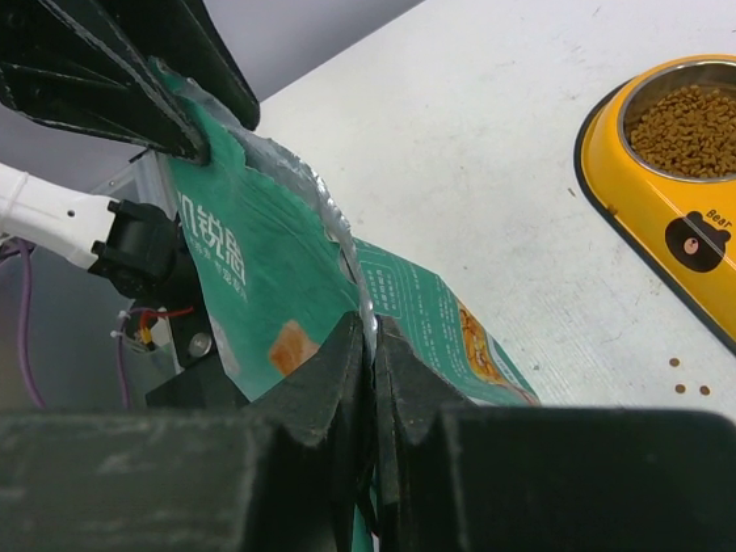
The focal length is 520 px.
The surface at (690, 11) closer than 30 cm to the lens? no
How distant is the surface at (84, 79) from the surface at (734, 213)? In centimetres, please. Somewhere around 45.9 cm.
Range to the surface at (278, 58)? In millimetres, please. About 763 mm from the camera.
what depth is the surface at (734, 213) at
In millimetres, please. Depth: 409 mm.
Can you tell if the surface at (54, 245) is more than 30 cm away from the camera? yes
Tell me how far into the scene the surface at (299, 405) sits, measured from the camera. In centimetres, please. It's 8.3 cm away.
